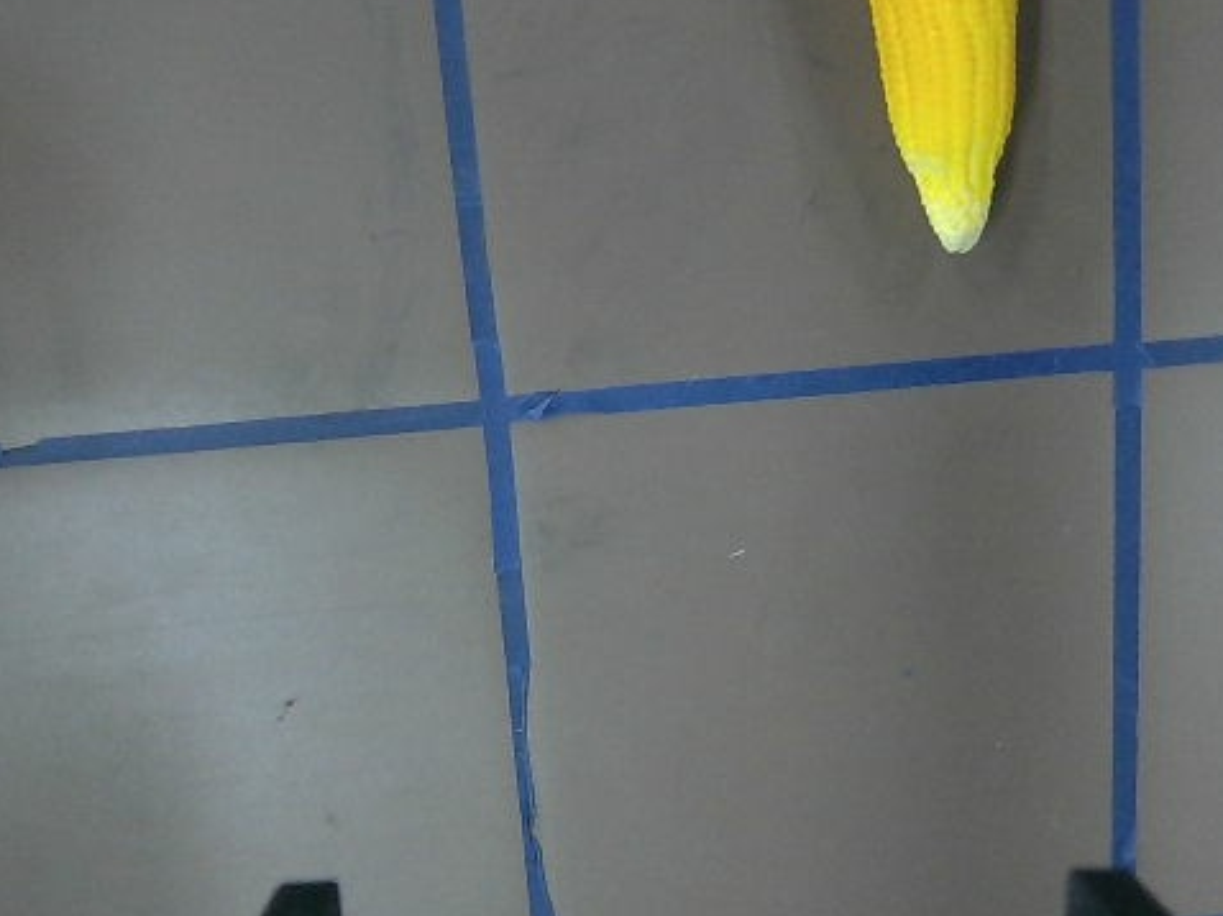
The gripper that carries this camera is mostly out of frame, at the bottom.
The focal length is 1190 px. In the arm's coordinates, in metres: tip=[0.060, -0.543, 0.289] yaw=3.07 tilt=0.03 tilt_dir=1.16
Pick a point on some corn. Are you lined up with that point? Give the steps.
Corn: at (945, 11)
Spot straight below the gripper: (654, 523)
Gap right in the image ≈ 0.094 m
Gap up in the image ≈ 0.173 m
Image right, in the arm's axes = (cos(yaw), sin(yaw)) = (cos(3.07), sin(3.07)) = (-0.997, 0.072)
Image up, in the arm's axes = (-sin(yaw), cos(yaw)) = (-0.072, -0.997)
Move = gap right * image right + gap up * image up = 0.094 * (-0.997, 0.072) + 0.173 * (-0.072, -0.997) = (-0.106, -0.166) m
New position = tip + move = (0.060, -0.543) + (-0.106, -0.166) = (-0.046, -0.709) m
Length of the move = sqrt((-0.106)^2 + (-0.166)^2) = 0.197 m
Lined up (within 0.02 m)? 0.197 >= 0.02, so no
